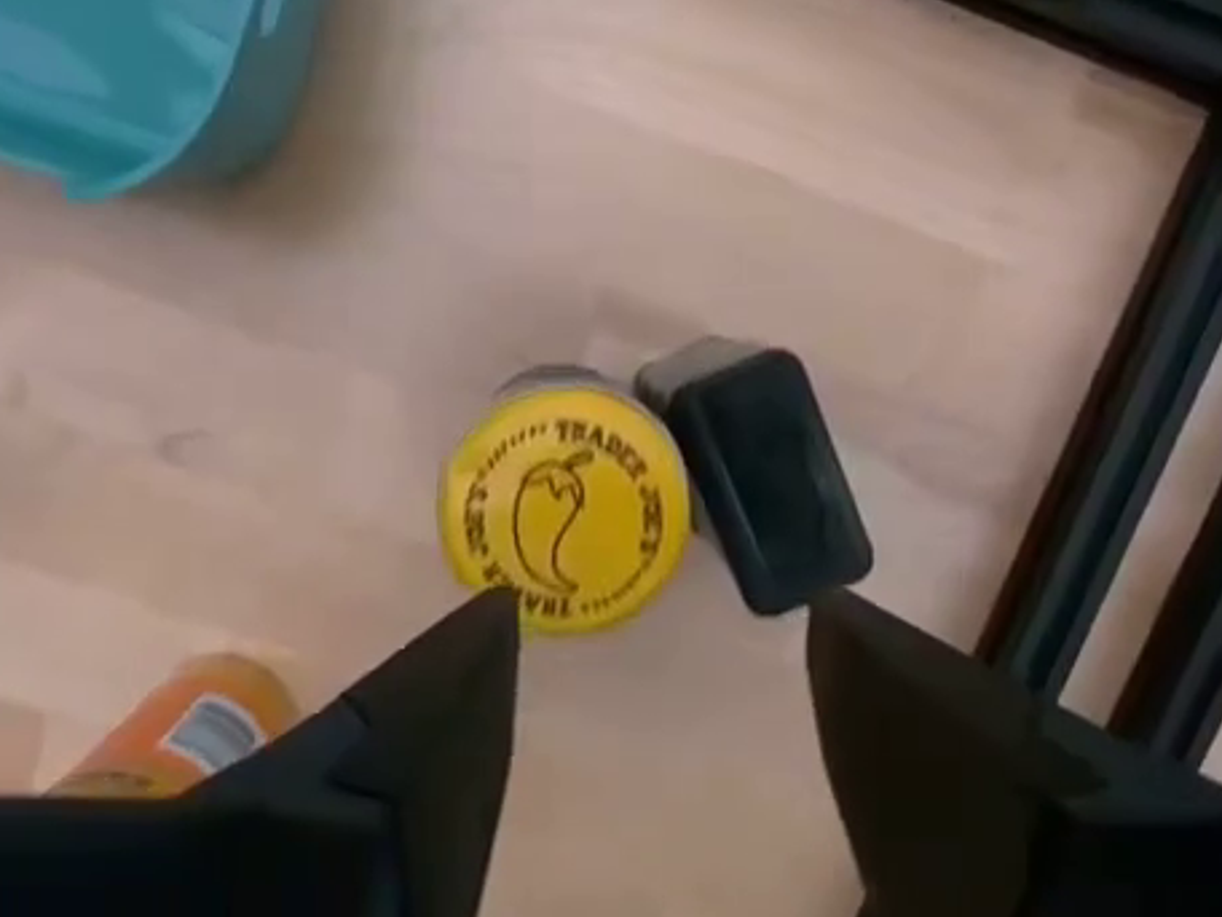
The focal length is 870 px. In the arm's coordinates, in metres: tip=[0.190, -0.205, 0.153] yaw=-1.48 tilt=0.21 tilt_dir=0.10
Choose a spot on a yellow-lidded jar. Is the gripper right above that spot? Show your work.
Yellow-lidded jar: at (564, 524)
Spot straight below the gripper: (639, 526)
Offset right in the image ≈ -0.014 m
Offset up in the image ≈ 0.000 m
Image right, in the arm's axes = (cos(yaw), sin(yaw)) = (cos(-1.48), sin(-1.48)) = (0.091, -0.996)
Image up, in the arm's axes = (-sin(yaw), cos(yaw)) = (0.996, 0.091)
Move = offset right · image right + offset up · image up = -0.014 · (0.091, -0.996) + 0.000 · (0.996, 0.091) = (-0.001, 0.014) m
Goal = tip + move = (0.190, -0.205) + (-0.001, 0.014) = (0.189, -0.191) m
Length of the move = √((-0.001)² + 0.014²) = 0.014 m
Lined up (within 0.02 m)? 0.014 < 0.02, so yes
